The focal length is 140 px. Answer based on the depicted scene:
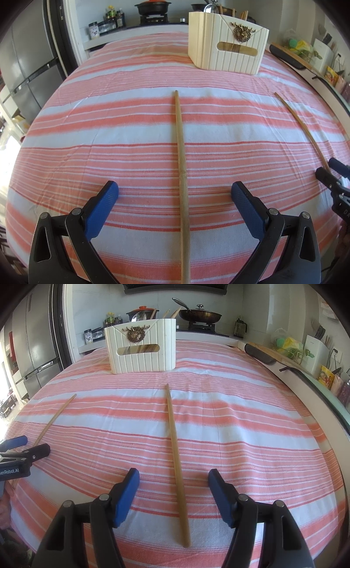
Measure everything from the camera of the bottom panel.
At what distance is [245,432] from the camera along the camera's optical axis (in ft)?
0.516

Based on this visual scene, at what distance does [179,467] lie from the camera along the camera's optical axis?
0.417ft

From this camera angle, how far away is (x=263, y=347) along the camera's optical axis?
38.8cm

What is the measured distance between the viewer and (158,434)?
15.5cm

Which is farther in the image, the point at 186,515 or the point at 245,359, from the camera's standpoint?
the point at 245,359

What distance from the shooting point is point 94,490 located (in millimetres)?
105

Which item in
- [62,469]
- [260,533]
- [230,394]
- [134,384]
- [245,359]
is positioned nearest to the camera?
[260,533]

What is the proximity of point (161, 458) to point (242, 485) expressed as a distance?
0.280 feet

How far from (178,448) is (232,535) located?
10.3cm

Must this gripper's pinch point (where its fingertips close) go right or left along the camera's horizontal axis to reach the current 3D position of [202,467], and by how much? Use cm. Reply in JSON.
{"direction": "right", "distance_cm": 2.9}

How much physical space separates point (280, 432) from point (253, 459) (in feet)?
0.286

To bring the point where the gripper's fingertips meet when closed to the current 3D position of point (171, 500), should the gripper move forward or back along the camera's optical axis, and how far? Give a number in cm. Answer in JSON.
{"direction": "back", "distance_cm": 2.5}

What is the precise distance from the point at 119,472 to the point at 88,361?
1.777 feet

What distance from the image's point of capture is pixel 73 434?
15.4 cm

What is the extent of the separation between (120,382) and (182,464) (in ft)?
0.724

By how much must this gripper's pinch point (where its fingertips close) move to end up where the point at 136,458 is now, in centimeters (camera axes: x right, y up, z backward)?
(-3.8, 1.3, -0.4)

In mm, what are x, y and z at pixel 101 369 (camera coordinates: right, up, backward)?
(-209, 194, -321)

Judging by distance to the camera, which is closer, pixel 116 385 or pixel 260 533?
pixel 260 533

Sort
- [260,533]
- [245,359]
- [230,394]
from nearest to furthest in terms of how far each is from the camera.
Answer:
[260,533]
[230,394]
[245,359]

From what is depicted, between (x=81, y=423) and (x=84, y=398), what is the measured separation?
0.082 metres

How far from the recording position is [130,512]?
9.5 centimetres

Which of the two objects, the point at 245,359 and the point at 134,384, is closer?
the point at 134,384

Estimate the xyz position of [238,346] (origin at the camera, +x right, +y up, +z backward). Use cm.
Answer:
(37.3, 49.9, -56.8)

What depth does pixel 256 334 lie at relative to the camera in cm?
63.2

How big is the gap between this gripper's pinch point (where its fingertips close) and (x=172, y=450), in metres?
0.023

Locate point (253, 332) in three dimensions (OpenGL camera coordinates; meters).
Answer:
(0.623, 0.788, -0.662)

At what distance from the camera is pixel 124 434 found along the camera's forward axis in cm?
15.5
